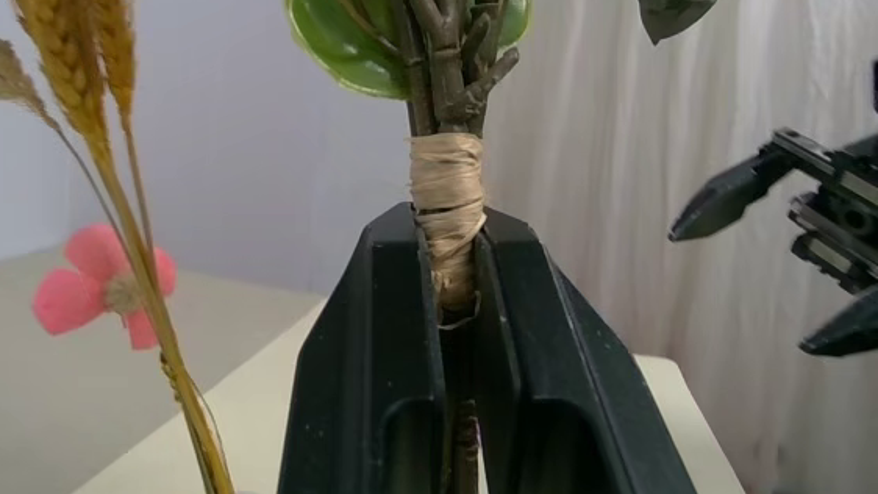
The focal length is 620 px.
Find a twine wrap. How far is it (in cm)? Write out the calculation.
Position in the image: (446, 161)
Edge pixels: (445, 133), (452, 310)
Size in the image = √((452 − 445)² + (310 − 133)²) = 177 px
Real size ≈ 2.5 cm
Depth = focal length × real size / size in the image = 620 × 2.5 / 177 = 8.8 cm
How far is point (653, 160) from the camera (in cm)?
117.1
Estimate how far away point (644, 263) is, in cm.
120.6
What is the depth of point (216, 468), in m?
0.205
